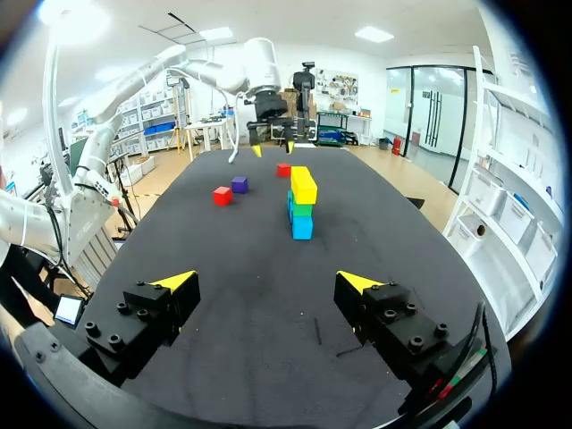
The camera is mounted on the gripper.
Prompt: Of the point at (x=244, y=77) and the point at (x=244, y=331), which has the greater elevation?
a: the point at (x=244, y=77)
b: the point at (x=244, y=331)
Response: a

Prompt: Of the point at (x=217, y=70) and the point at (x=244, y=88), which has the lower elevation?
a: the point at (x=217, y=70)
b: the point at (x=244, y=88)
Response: b

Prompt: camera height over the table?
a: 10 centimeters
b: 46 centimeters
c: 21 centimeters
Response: c

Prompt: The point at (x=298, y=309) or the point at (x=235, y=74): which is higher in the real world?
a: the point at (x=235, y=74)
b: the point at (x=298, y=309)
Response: a

